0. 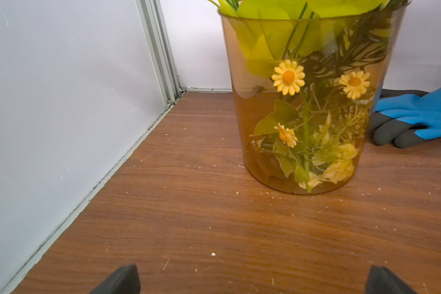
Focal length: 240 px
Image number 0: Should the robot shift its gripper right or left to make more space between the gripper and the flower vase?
Left

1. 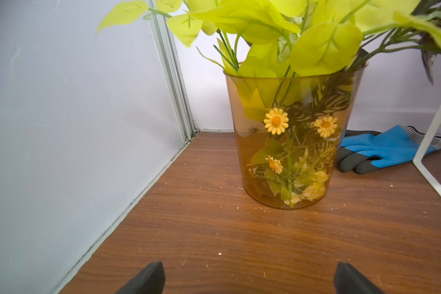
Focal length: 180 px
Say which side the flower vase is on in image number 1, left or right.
Right

